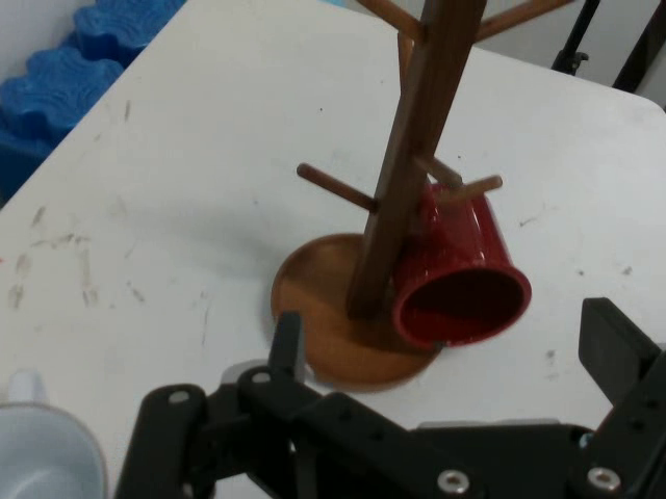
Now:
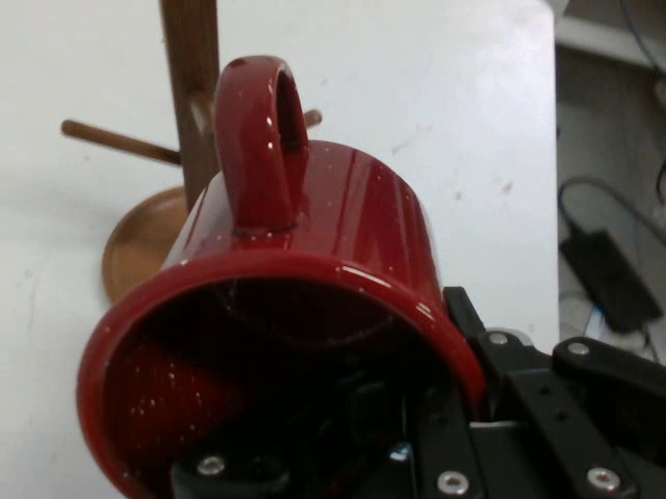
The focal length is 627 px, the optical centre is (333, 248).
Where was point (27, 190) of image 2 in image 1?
[205, 222]
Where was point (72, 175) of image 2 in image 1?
[242, 213]
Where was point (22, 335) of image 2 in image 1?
[197, 345]
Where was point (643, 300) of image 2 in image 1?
out of view
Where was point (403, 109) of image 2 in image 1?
[529, 188]
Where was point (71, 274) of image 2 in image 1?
[239, 298]
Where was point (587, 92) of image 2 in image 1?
out of view
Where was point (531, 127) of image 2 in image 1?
[649, 217]
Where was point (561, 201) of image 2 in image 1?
hidden
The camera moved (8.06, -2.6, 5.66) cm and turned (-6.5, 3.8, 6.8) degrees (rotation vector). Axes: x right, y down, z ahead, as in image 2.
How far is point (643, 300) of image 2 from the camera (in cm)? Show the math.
Match in image 1: out of view, so can't triangulate
Depth ≈ 114.0 cm
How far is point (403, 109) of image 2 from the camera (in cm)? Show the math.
Match in image 1: (529, 188)
Lens distortion: small
With the camera's turn undone = (529, 188) rotated by (6.5, -3.8, -6.8) degrees = (475, 96)
Shift in x = 475 − 403 = 72 px
Pixels from centre = 475 − 333 = 142 px
Depth = (focal length × move right − pixels from centre × move ahead) ÷ shift = (627 × 8.06 − 142 × 5.66) ÷ 72 = (5053.62 − 803.72) ÷ 72 = 4249.9 ÷ 72 = 59.0 cm
